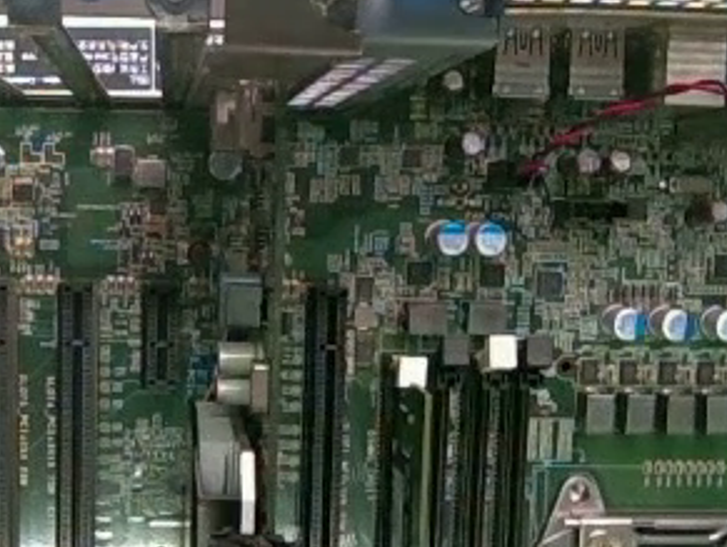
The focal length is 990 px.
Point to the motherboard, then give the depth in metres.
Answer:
[158,403], 0.244 metres

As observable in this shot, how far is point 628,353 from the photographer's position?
26.6 cm

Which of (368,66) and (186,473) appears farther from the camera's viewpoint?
(186,473)

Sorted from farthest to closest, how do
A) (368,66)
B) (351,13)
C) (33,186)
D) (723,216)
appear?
1. (723,216)
2. (33,186)
3. (368,66)
4. (351,13)

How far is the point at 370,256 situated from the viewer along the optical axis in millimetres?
252

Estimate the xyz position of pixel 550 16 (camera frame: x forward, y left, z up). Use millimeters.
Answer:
(224, -40, 57)

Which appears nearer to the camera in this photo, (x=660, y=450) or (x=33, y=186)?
(x=33, y=186)

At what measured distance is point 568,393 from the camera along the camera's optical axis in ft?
0.865

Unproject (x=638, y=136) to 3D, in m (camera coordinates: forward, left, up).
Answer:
(0.261, -0.068, 0.035)

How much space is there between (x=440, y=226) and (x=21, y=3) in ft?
0.451

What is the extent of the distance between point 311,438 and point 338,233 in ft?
0.170

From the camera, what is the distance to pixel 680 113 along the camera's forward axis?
0.834 ft

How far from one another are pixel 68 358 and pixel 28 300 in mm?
17

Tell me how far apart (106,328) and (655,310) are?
0.459 ft

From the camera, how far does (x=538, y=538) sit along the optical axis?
0.264 m

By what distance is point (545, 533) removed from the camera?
10.39 inches

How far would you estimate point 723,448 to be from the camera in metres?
0.272

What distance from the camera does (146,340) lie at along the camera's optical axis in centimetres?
23.9
